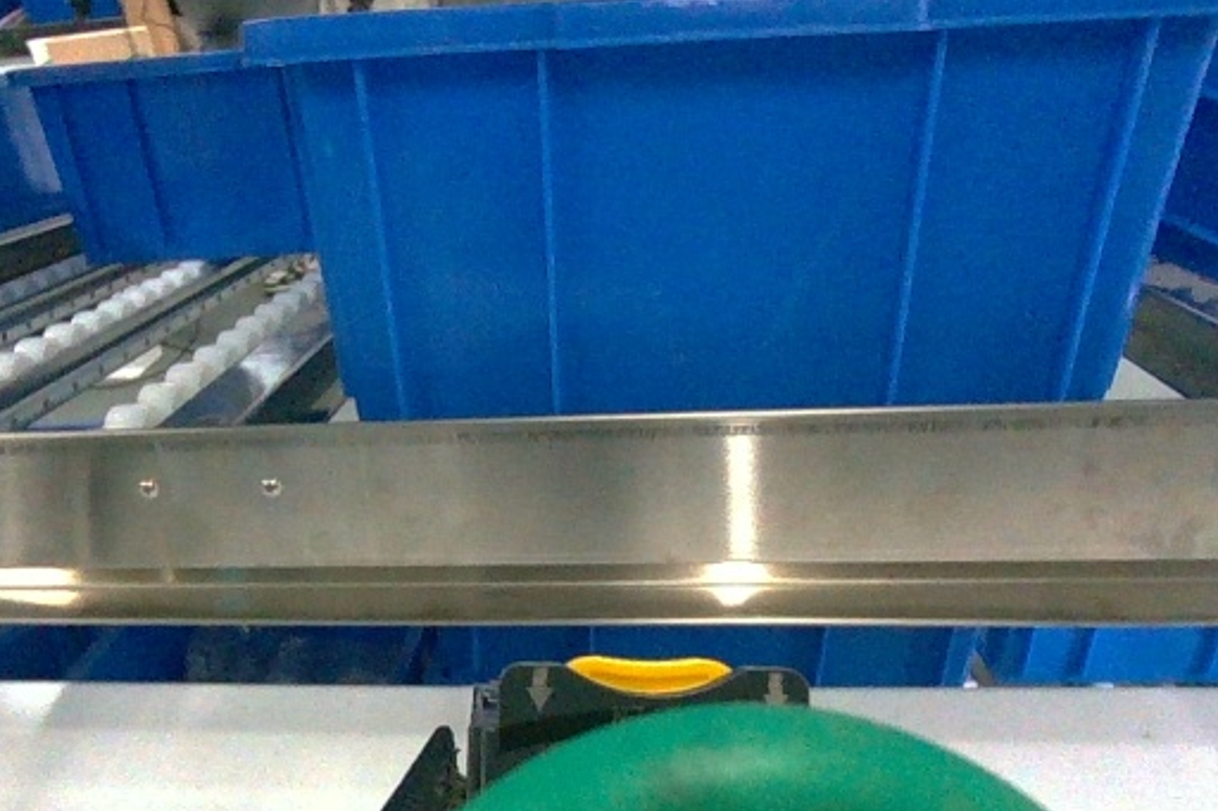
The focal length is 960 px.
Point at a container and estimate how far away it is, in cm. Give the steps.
Pixel: (172, 148)
Edge pixels: (152, 60), (168, 257)
Apparent span = √((168 − 152)² + (257 − 60)²) = 198 px
Real span ≈ 16.7 cm
Distance from the camera = focal length × real span ÷ apparent span = 960 × 16.7 ÷ 198 = 81.0 cm
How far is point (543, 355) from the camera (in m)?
0.39
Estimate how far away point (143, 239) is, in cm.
88.8
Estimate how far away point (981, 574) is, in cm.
40.6
